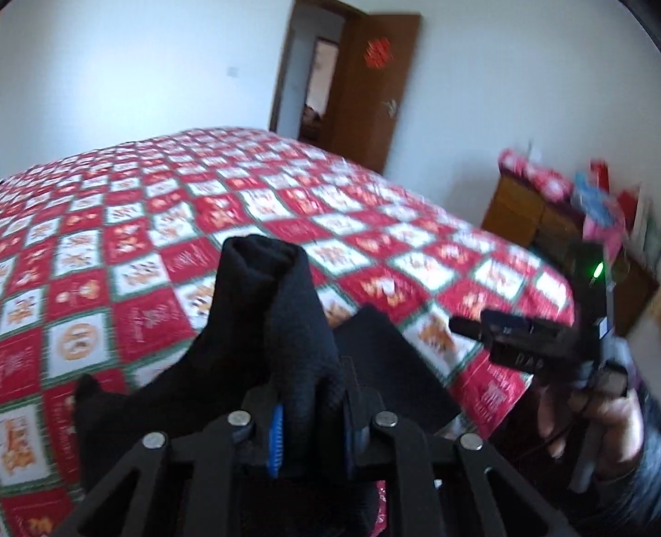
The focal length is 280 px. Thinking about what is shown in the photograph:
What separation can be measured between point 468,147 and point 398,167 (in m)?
0.755

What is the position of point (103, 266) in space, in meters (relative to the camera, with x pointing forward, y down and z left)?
(0.293, -0.011, 0.307)

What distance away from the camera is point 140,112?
5.088 feet

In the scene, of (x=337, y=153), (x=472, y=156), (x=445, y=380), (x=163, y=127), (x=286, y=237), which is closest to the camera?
(x=445, y=380)

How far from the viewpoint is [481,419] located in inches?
8.75

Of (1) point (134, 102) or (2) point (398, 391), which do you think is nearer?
(2) point (398, 391)

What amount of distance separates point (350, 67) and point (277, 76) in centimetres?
83.7

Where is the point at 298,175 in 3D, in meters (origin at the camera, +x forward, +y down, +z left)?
(0.699, -0.242, 0.080)

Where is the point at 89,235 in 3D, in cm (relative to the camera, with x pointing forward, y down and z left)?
(34.3, -6.7, 40.1)

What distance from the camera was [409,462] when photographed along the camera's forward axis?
5.6cm

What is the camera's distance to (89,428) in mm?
111

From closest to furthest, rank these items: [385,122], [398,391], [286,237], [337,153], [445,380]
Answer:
[398,391], [445,380], [286,237], [385,122], [337,153]

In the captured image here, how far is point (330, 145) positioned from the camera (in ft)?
9.973

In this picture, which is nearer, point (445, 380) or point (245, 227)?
point (445, 380)

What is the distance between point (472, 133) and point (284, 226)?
220.0cm

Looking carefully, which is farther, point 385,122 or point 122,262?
point 385,122

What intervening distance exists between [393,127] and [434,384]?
261.4 cm

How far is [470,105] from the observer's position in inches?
72.24

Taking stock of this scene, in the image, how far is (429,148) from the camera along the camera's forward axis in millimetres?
2266

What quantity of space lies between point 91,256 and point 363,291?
15.42 inches

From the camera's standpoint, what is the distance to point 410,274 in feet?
1.267

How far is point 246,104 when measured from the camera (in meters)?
2.129

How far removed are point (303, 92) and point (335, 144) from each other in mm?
1786
